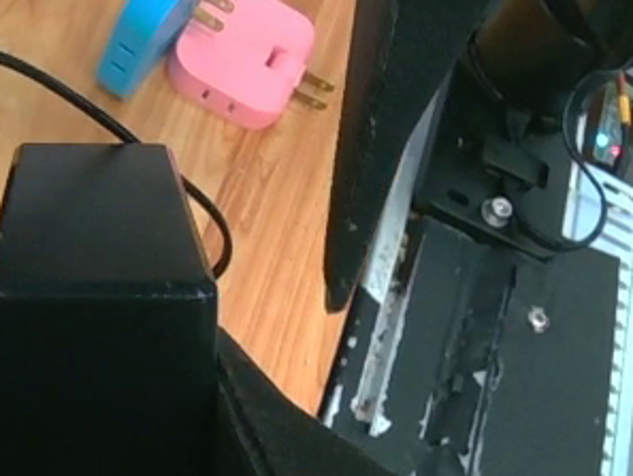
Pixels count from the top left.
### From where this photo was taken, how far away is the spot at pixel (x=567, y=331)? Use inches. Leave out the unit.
17.3

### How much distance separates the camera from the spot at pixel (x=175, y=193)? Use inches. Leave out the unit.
5.6

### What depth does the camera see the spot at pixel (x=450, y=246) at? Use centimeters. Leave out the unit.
43.8

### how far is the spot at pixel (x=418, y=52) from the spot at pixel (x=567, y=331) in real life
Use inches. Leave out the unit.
12.5

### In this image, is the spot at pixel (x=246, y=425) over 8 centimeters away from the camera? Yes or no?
Yes.

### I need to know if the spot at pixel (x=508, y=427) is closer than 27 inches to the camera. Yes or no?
Yes.

